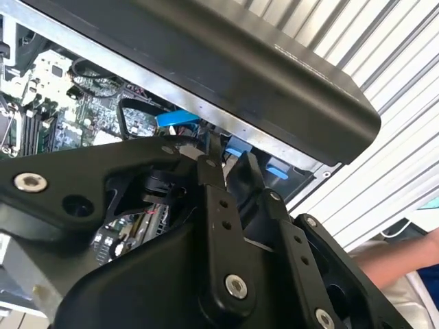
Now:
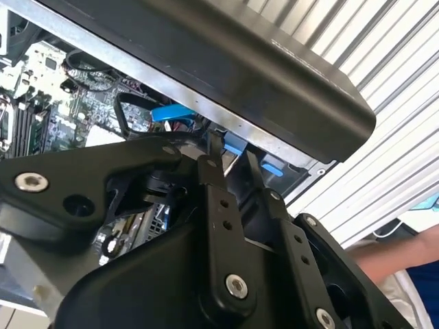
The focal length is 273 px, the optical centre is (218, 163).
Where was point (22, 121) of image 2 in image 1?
[30, 128]
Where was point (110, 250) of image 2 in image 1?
[117, 254]
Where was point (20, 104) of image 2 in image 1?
[28, 111]
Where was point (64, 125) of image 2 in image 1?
[71, 131]
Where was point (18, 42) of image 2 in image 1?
[26, 53]
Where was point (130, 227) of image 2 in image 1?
[137, 230]
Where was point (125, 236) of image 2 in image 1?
[132, 240]
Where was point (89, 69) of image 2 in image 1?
[94, 76]
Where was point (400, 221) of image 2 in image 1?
[409, 220]
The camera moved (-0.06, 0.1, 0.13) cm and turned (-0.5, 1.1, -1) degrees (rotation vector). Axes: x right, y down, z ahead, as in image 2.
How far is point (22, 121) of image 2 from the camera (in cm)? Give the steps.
Same point in image 1: (30, 128)
Lens distortion: small
Corrected for the turn = (30, 128) rotated by (0.5, -1.1, 1) degrees = (23, 122)
Shift in x = 23 - 22 = 1 px, too small to triangulate
Depth by eye ≈ 33.8 cm
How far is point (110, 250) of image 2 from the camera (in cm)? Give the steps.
Same point in image 1: (117, 254)
Lens distortion: small
Corrected for the turn = (117, 254) rotated by (0.5, -1.1, 1) degrees = (110, 250)
Shift in x = 110 - 110 = 0 px, too small to triangulate
Depth by eye ≈ 42.9 cm
